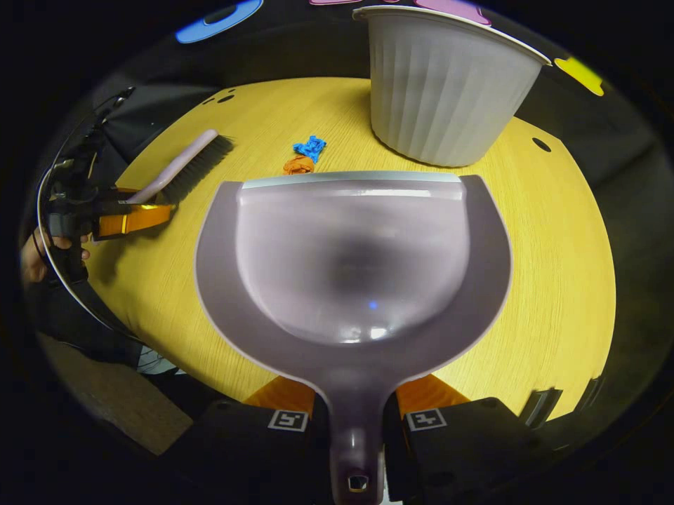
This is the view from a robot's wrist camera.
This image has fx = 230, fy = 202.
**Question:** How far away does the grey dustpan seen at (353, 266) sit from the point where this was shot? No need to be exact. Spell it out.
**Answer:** six inches

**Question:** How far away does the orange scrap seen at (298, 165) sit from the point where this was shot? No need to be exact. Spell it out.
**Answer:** ten inches

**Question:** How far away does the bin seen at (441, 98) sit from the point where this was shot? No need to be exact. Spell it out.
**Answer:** six inches

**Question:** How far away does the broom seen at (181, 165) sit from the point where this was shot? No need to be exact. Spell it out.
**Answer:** nine inches

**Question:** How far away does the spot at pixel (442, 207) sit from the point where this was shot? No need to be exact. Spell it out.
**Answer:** six inches

